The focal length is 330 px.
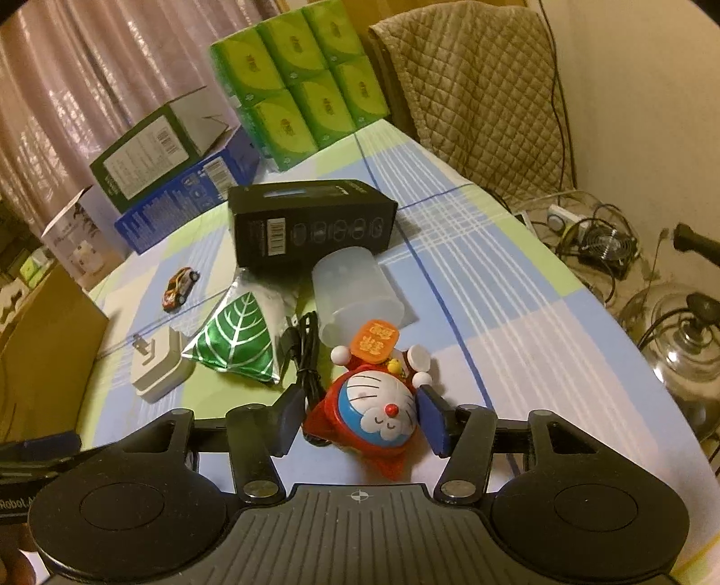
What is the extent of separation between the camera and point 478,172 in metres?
0.688

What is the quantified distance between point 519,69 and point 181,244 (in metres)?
0.777

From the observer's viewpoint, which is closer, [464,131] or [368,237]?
[368,237]

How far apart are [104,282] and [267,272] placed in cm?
56.8

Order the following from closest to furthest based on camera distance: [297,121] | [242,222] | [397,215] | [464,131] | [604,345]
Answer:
1. [604,345]
2. [242,222]
3. [397,215]
4. [297,121]
5. [464,131]

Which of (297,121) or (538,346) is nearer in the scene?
(538,346)

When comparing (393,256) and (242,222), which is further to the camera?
(393,256)

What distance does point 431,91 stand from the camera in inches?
22.30

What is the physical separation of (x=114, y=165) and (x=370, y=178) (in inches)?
17.97

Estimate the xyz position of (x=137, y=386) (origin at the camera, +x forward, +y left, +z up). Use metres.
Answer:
(0.251, 0.201, -0.068)

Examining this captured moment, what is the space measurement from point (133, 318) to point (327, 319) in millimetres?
346

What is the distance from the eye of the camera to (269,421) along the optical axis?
0.317 feet

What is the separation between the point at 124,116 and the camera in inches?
41.82

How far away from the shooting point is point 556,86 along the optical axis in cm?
55.9

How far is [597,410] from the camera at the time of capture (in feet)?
0.437

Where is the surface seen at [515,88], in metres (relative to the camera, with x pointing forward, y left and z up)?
(0.571, -0.346, 0.498)

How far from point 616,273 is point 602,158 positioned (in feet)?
0.989

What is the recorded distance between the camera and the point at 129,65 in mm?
935

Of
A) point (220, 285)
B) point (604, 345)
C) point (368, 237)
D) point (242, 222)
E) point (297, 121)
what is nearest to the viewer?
point (604, 345)

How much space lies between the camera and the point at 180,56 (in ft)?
3.296

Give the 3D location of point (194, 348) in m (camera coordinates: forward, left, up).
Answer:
(0.230, 0.124, -0.028)

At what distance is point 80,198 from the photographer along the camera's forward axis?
0.479 m

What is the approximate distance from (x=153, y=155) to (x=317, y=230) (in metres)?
0.429
